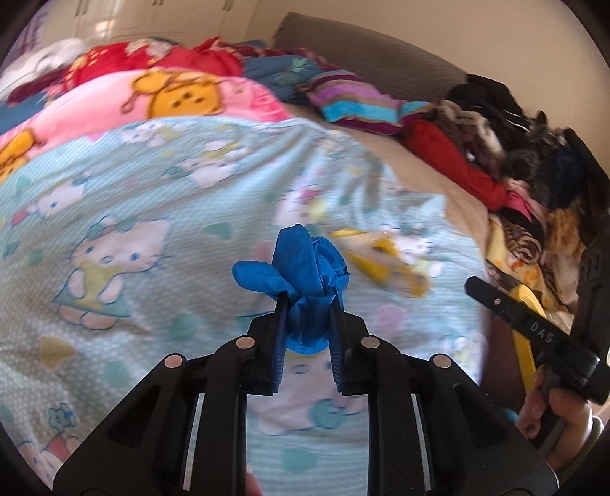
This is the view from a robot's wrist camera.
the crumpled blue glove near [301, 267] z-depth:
4.4 inches.
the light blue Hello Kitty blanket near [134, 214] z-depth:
7.1 inches.
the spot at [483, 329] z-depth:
9.4 inches.
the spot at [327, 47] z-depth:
52.2 inches.
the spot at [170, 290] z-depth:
6.0 inches.
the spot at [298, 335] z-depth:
4.2 inches.
